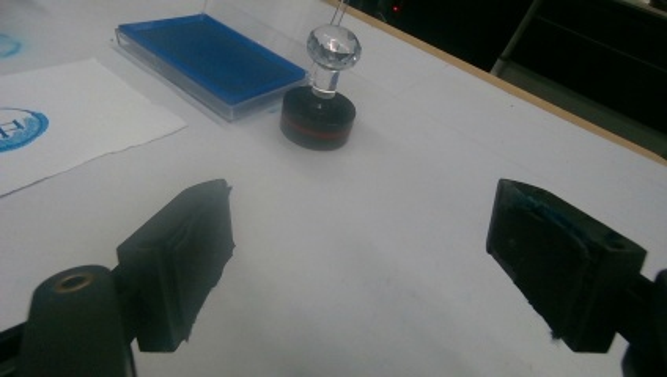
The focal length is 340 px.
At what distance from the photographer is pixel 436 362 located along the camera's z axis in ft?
0.496

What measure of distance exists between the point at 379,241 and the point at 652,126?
1660 mm

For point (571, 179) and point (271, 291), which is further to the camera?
point (571, 179)

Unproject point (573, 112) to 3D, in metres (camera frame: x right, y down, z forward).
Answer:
(1.046, -0.330, 1.474)

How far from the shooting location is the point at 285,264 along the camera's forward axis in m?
0.169

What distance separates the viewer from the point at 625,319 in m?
0.064

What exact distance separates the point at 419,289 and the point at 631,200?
24.8cm

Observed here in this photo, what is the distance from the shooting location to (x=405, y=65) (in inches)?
15.56

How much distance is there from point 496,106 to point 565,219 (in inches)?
13.38

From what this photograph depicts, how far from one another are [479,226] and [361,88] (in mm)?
173

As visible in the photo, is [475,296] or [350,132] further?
[350,132]

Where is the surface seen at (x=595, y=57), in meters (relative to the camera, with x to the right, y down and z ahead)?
(1.036, -0.517, 1.337)

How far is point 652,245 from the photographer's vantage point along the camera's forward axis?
0.254m

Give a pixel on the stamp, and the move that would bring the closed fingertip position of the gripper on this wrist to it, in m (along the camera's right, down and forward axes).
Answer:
(320, 106), offset (-0.017, -0.062, 0.118)

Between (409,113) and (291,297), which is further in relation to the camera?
(409,113)

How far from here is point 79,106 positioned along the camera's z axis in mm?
218

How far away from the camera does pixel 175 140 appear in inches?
8.45

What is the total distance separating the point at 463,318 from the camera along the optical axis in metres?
0.170
